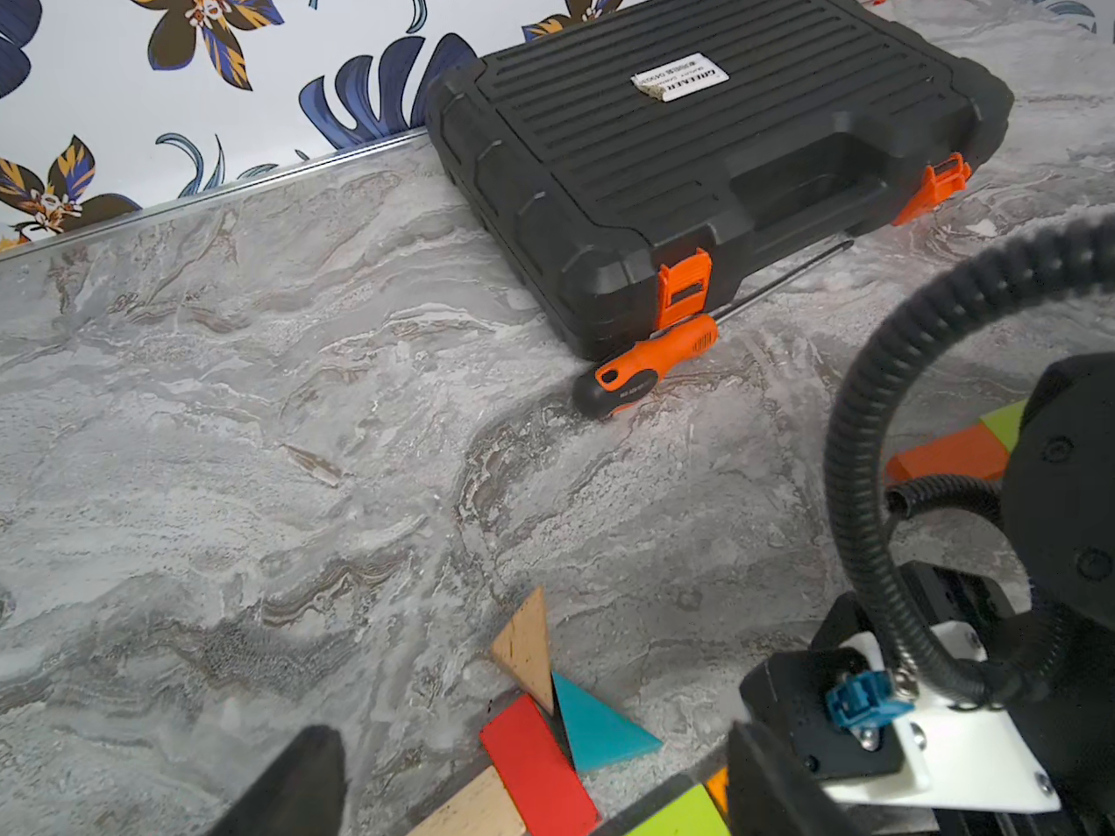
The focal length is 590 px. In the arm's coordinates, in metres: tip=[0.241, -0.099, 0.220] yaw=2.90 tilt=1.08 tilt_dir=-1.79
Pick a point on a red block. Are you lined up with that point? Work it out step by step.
Red block: pixel (539, 777)
Going straight down, the gripper lands at: (560, 825)
Offset right in the picture: about -0.008 m
Offset up in the picture: about 0.017 m
Picture right, in the arm's axes = (cos(yaw), sin(yaw)) = (cos(2.90), sin(2.90)) = (-0.971, 0.239)
Picture up, in the arm's axes = (-sin(yaw), cos(yaw)) = (-0.239, -0.971)
Move = offset right * picture right + offset up * picture up = -0.008 * (-0.971, 0.239) + 0.017 * (-0.239, -0.971) = (0.004, -0.018) m
Goal = tip + move = (0.241, -0.099) + (0.004, -0.018) = (0.245, -0.117) m
Length of the move = sqrt(0.004^2 + (-0.018)^2) = 0.018 m
Lined up (within 0.02 m)? 0.018 < 0.02, so yes
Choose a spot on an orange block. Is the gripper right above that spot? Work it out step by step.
Orange block: pixel (971, 452)
Going straight down, the gripper lands at: (560, 825)
Offset right in the picture: about 0.241 m
Offset up in the picture: about 0.167 m
Picture right, in the arm's axes = (cos(yaw), sin(yaw)) = (cos(2.90), sin(2.90)) = (-0.971, 0.239)
Picture up, in the arm's axes = (-sin(yaw), cos(yaw)) = (-0.239, -0.971)
Move = offset right * picture right + offset up * picture up = 0.241 * (-0.971, 0.239) + 0.167 * (-0.239, -0.971) = (-0.274, -0.105) m
Goal = tip + move = (0.241, -0.099) + (-0.274, -0.105) = (-0.033, -0.204) m
Length of the move = sqrt((-0.274)^2 + (-0.105)^2) = 0.293 m
Lined up (within 0.02 m)? 0.293 >= 0.02, so no
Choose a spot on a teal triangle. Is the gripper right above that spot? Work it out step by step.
Teal triangle: pixel (603, 737)
Going straight down, the gripper lands at: (560, 825)
Offset right in the picture: about 0.021 m
Offset up in the picture: about 0.031 m
Picture right, in the arm's axes = (cos(yaw), sin(yaw)) = (cos(2.90), sin(2.90)) = (-0.971, 0.239)
Picture up, in the arm's axes = (-sin(yaw), cos(yaw)) = (-0.239, -0.971)
Move = offset right * picture right + offset up * picture up = 0.021 * (-0.971, 0.239) + 0.031 * (-0.239, -0.971) = (-0.028, -0.025) m
Goal = tip + move = (0.241, -0.099) + (-0.028, -0.025) = (0.213, -0.124) m
Length of the move = sqrt((-0.028)^2 + (-0.025)^2) = 0.038 m
Lined up (within 0.02 m)? 0.038 >= 0.02, so no
